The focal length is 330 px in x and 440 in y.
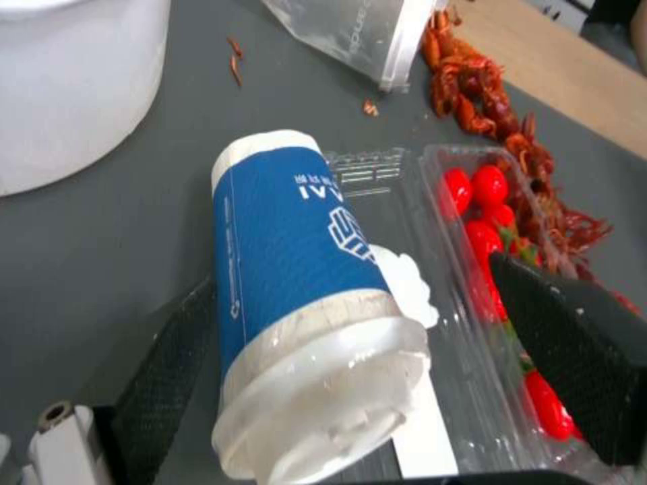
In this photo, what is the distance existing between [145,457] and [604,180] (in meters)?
0.515

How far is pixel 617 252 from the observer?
1.139 ft

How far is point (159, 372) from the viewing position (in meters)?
0.086

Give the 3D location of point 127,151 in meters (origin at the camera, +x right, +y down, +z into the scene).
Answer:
(-0.124, -0.044, 0.207)

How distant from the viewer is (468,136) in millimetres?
326

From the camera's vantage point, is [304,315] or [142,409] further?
[304,315]

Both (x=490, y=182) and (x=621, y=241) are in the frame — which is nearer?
(x=490, y=182)

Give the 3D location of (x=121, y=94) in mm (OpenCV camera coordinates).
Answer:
(-103, -58, 167)

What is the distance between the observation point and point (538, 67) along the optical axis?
47.5 cm

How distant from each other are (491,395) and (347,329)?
150 millimetres

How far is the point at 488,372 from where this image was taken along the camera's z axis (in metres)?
0.211

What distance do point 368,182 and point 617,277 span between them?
0.282 meters

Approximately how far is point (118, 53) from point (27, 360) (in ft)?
0.375

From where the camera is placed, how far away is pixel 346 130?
10.80 inches

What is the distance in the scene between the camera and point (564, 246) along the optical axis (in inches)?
10.64

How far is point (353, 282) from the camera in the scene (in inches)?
4.80

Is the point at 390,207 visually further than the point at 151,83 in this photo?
Yes

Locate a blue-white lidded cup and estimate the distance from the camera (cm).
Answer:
(296,263), 12.6 cm
